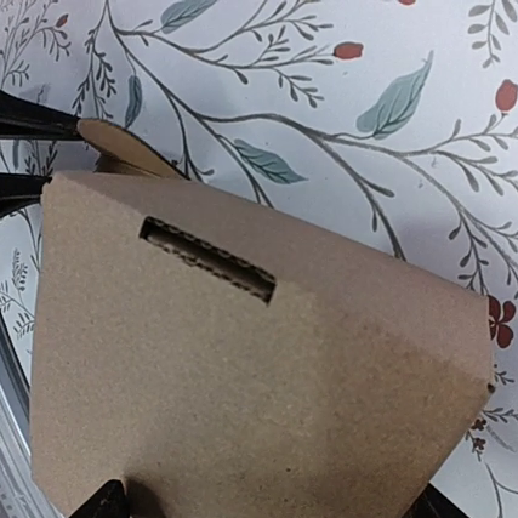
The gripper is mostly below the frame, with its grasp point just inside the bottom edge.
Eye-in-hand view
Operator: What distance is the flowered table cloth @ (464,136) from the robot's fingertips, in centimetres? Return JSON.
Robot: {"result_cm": 10.9}
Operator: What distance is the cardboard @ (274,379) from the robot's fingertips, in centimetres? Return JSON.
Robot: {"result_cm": 4.5}
